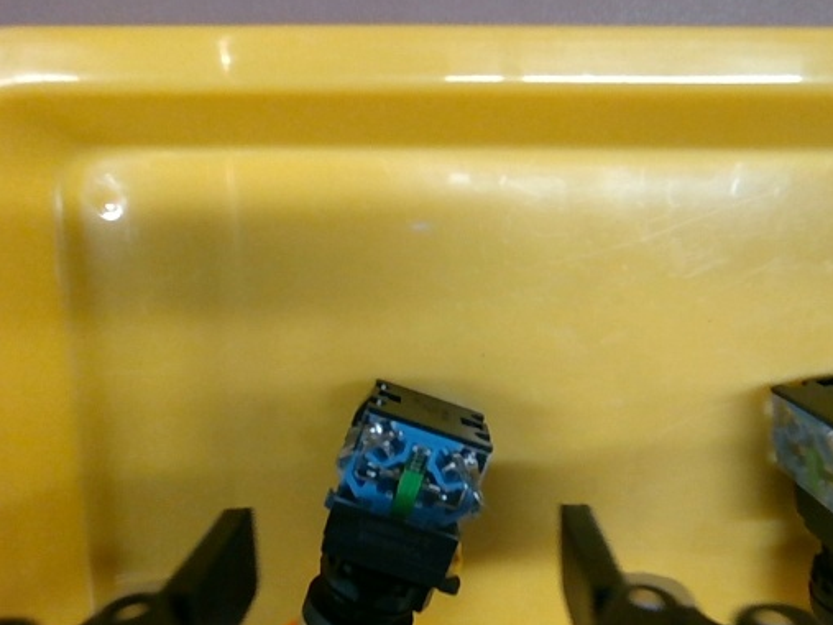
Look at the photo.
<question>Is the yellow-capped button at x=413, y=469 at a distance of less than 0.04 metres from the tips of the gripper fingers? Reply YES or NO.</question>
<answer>YES</answer>
